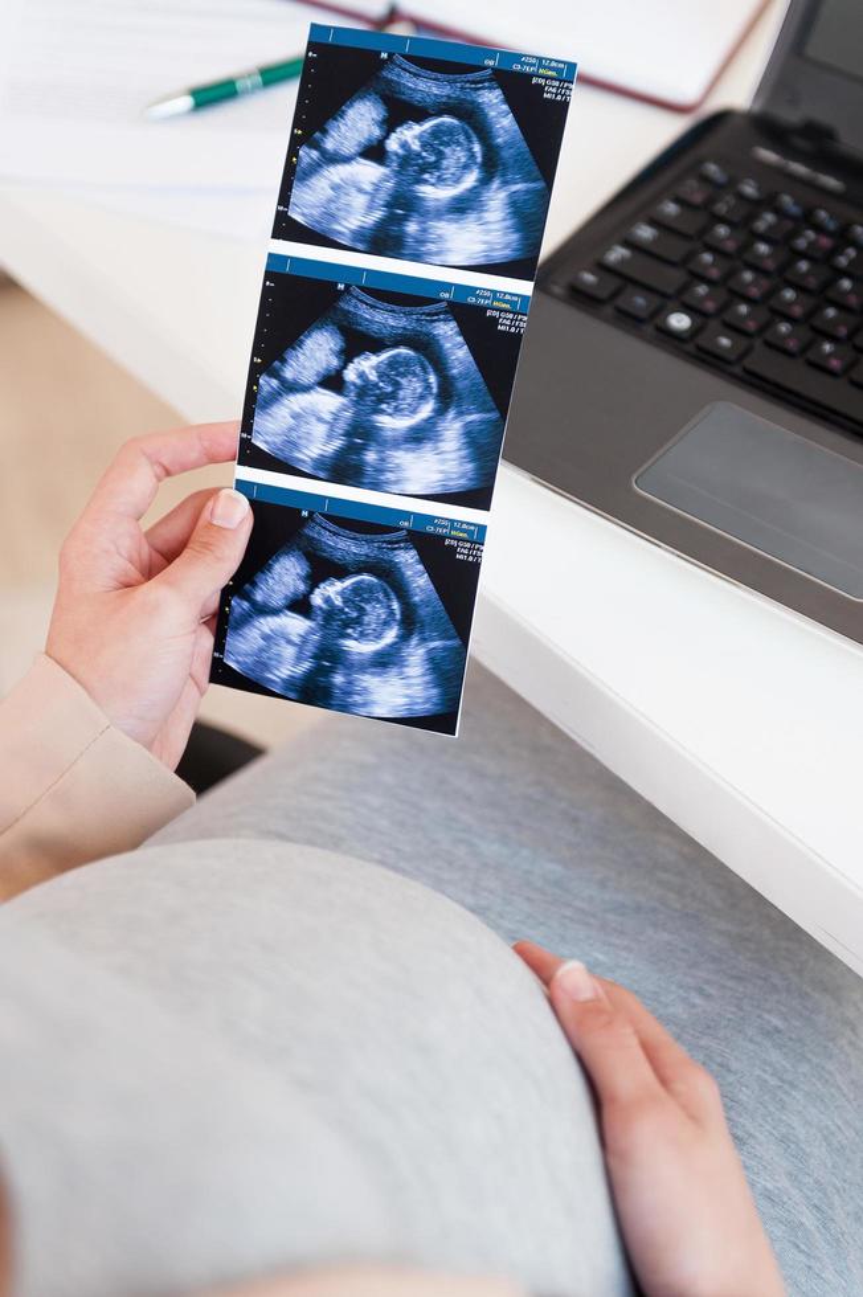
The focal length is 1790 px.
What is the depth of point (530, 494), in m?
0.807
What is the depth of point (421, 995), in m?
0.579
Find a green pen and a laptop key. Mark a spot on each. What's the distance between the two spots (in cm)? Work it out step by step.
Green pen: at (225, 89), depth: about 96.5 cm
Laptop key: at (643, 270), depth: about 85.2 cm
Difference across the image: about 24.4 cm
Depth difference = 96.5 - 85.2 = 11.3 cm
Total distance = sqrt(difference across the image^2 + depth difference^2) = sqrt(24.4^2 + 11.3^2) = 26.9 cm
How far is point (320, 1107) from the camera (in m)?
0.525
